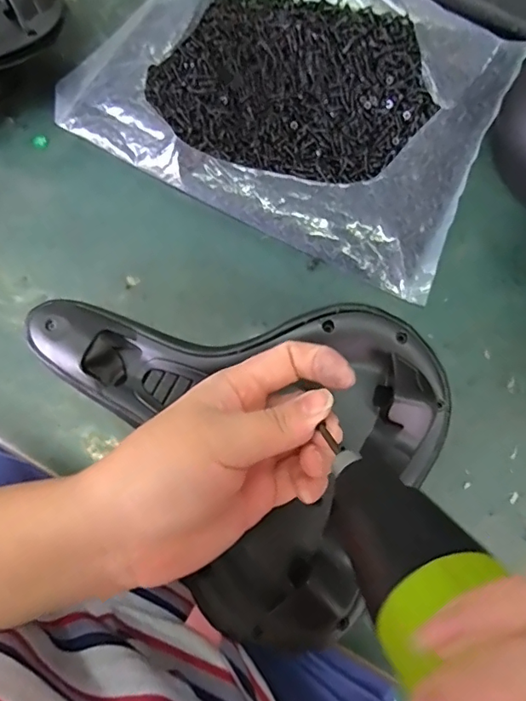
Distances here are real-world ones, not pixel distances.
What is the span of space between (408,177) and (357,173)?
3.6 centimetres

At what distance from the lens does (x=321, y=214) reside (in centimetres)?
36.3

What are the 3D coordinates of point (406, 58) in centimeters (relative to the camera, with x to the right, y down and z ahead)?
(10.7, -21.8, 37.7)

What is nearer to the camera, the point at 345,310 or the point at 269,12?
the point at 345,310

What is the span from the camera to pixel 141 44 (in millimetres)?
382

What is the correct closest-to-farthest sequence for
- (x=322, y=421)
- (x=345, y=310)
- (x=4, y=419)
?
(x=322, y=421)
(x=345, y=310)
(x=4, y=419)

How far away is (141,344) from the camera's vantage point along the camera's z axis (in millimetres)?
317

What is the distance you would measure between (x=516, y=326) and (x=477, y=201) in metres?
0.096

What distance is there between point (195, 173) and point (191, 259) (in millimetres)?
62

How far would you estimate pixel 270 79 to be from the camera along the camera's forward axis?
1.259ft

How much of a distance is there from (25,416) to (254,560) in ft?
0.607

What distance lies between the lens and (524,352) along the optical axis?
361 millimetres

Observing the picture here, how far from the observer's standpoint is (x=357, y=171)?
37.0cm

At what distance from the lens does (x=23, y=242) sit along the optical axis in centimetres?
36.9

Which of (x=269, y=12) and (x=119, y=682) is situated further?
(x=269, y=12)

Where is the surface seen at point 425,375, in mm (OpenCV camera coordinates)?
(95, 15, 300)

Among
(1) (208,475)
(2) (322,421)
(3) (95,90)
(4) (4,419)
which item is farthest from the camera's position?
(3) (95,90)

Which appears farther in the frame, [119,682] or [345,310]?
[345,310]

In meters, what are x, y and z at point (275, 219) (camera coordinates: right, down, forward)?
(0.009, -0.095, 0.365)

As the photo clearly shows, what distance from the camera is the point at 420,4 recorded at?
39.6 centimetres

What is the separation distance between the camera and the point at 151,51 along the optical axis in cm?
37.6

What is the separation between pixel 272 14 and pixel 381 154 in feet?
0.488

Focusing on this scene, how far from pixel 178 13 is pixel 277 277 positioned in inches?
8.42
